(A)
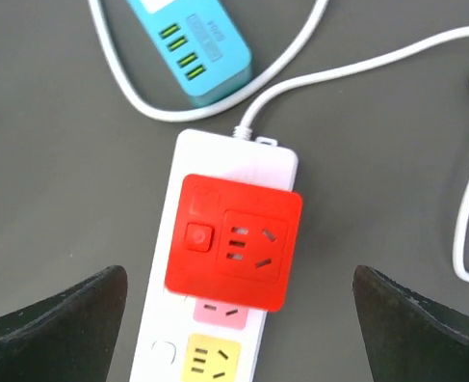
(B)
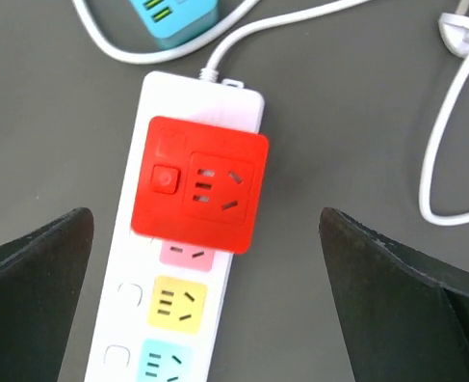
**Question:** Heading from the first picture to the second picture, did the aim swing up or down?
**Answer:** down

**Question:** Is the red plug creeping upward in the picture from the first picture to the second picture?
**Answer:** yes

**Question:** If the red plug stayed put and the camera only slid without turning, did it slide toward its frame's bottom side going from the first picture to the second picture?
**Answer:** yes

